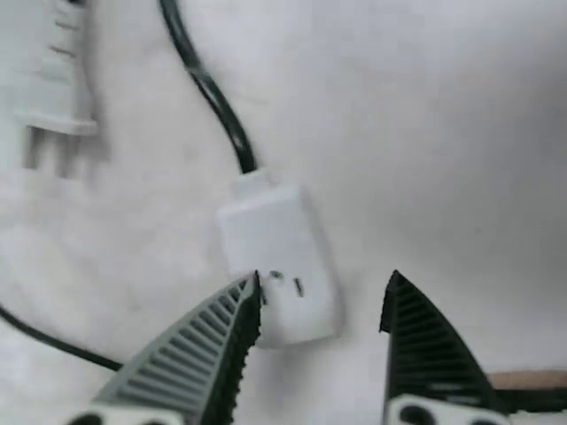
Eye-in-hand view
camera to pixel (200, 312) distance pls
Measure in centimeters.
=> 10.4 centimeters
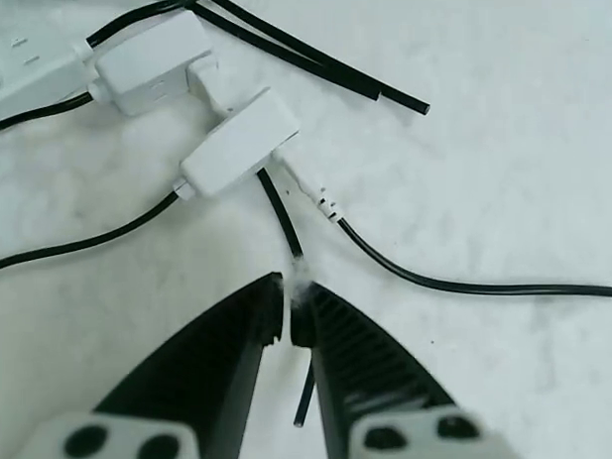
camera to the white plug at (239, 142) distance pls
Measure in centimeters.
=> 17.4 centimeters
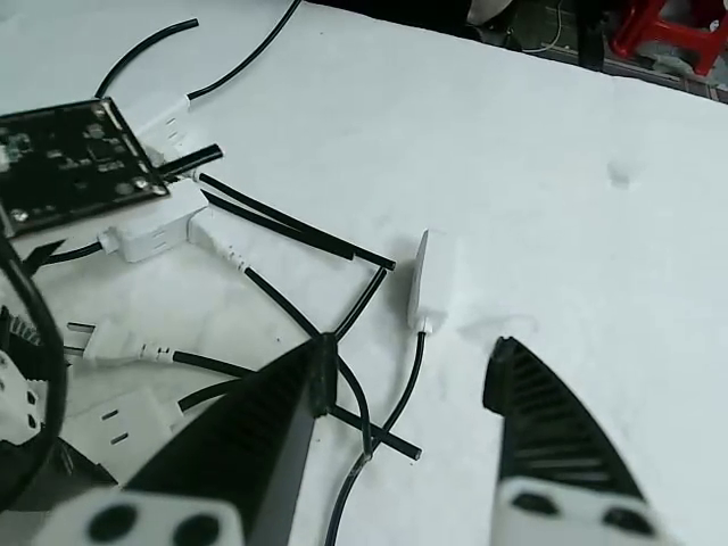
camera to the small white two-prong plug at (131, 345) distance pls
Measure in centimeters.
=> 24.6 centimeters
